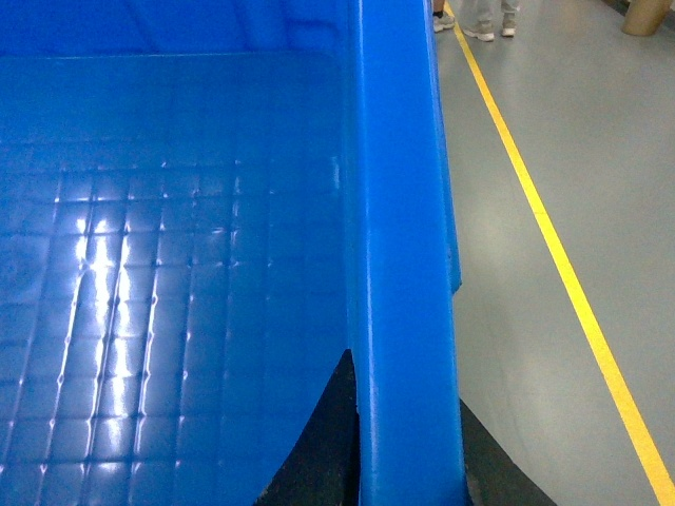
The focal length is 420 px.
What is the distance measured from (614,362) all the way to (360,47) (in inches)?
56.29

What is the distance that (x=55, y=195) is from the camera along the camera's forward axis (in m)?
0.256

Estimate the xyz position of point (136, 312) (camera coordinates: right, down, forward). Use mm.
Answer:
(-117, 29, 234)

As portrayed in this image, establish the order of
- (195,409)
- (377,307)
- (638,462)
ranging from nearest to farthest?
(377,307) < (195,409) < (638,462)

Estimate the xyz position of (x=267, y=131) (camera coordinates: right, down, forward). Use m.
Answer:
(-0.050, -0.083, 0.267)

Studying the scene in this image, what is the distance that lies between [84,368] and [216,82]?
193 mm

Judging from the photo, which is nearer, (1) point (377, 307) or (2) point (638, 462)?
(1) point (377, 307)

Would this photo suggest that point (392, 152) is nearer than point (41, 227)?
Yes

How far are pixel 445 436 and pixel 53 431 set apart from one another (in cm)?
23.3

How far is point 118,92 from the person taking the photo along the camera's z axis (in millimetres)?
276

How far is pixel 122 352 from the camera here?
0.746 feet

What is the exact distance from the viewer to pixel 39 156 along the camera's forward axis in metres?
0.264

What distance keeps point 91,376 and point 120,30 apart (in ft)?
0.708

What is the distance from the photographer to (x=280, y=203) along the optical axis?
25.3cm

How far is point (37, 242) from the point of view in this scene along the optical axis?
248 mm

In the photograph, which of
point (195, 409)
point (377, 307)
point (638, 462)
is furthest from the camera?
point (638, 462)

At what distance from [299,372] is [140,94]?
0.688 feet

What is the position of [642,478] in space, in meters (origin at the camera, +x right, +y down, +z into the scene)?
(0.762, 0.557, 1.069)

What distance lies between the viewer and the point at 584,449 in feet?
3.673

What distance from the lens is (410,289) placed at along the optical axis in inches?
2.82

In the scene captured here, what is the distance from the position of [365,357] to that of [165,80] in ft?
0.911

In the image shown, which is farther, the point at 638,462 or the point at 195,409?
the point at 638,462

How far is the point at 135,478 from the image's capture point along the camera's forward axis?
20.7cm
